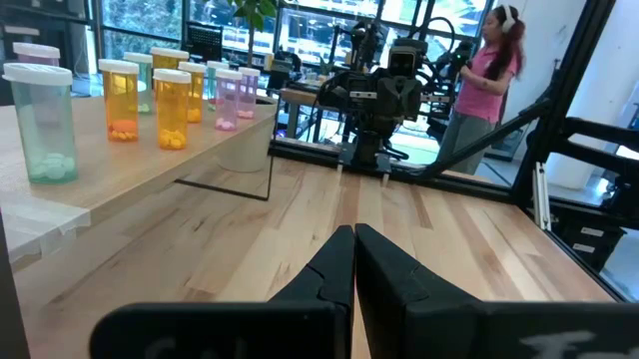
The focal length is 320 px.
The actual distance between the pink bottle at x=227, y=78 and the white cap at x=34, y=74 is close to 18.4 cm.
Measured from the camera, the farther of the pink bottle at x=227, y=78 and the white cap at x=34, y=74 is the pink bottle.
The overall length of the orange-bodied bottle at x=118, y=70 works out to 6.3 cm.
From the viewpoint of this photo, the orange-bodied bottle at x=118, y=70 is 24.4 cm away.
